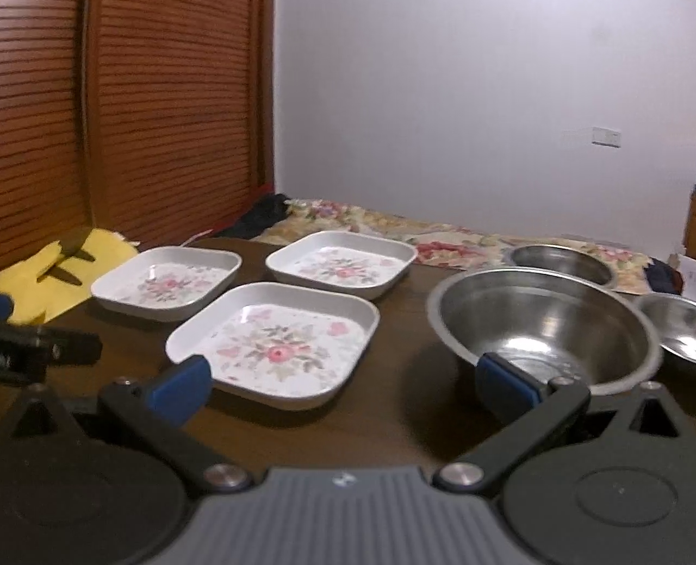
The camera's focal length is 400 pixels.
[request] What depth does the camera see the surface at [340, 160] at, in mm?
[reply] About 2273 millimetres from the camera.
[request] What depth does the camera see the surface at [349, 322] at, in mm?
[reply] About 350 millimetres from the camera.
[request] What depth does the camera see the surface at [602, 67] at, in mm?
[reply] About 1540 millimetres from the camera.
